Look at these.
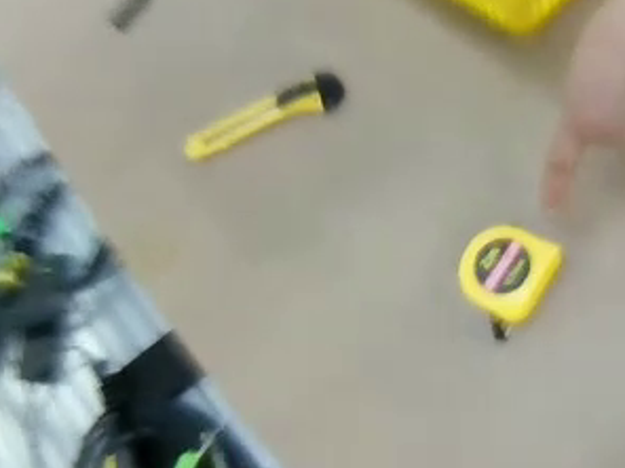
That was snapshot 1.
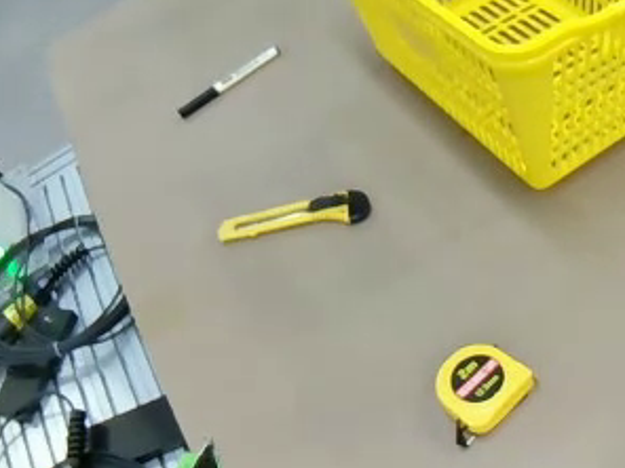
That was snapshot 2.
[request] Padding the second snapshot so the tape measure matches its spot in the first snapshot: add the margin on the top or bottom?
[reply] bottom
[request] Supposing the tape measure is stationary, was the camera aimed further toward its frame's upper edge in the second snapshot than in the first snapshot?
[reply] yes
